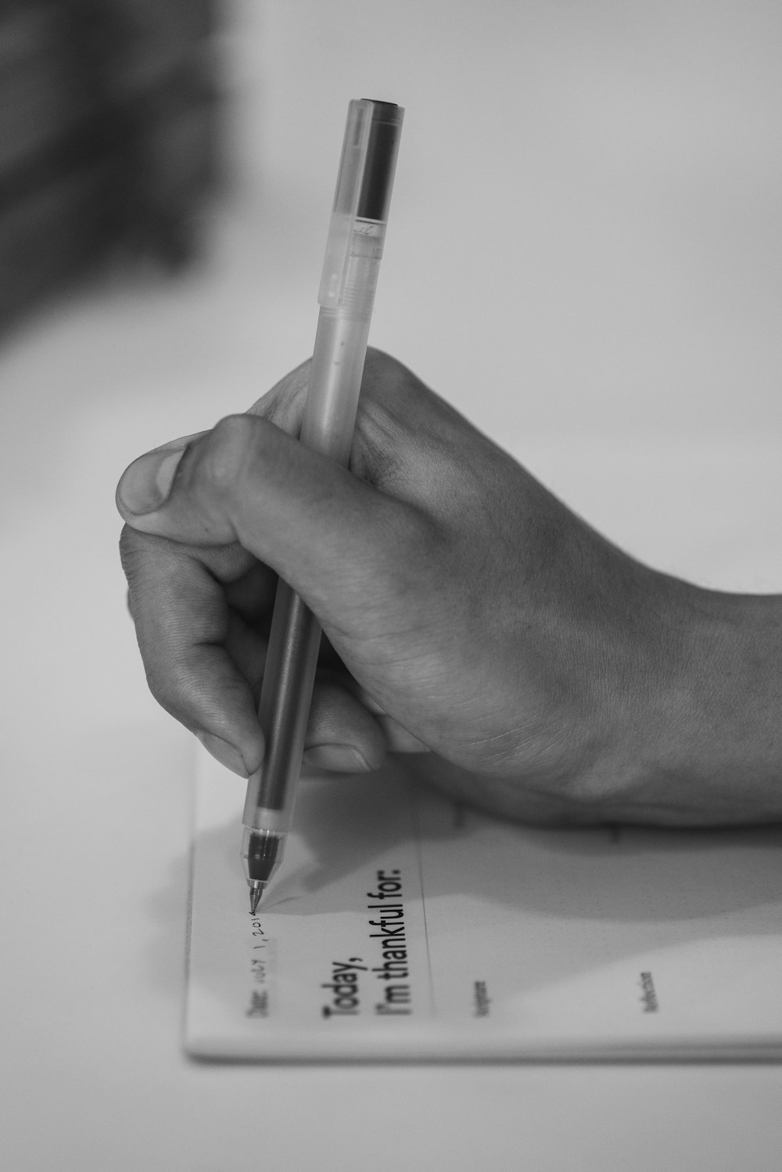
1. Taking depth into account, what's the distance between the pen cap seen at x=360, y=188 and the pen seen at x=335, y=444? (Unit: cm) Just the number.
4.7
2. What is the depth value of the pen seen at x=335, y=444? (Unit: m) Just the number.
0.367
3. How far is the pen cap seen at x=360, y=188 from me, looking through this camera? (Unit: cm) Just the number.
35.8
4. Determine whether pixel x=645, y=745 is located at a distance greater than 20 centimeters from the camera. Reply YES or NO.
YES
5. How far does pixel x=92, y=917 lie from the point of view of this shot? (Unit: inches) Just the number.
14.6
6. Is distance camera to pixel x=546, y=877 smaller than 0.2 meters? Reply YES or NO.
NO
